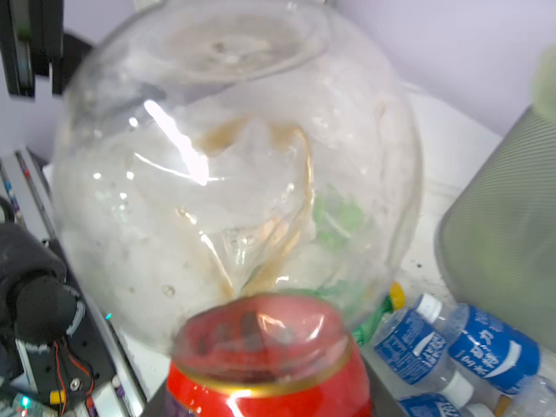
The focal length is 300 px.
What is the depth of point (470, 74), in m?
0.59
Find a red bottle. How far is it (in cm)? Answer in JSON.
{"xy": [230, 382], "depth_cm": 5.9}
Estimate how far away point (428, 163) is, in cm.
52.8
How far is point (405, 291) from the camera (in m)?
0.40
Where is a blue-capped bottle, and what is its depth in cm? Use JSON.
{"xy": [501, 355], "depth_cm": 30.5}
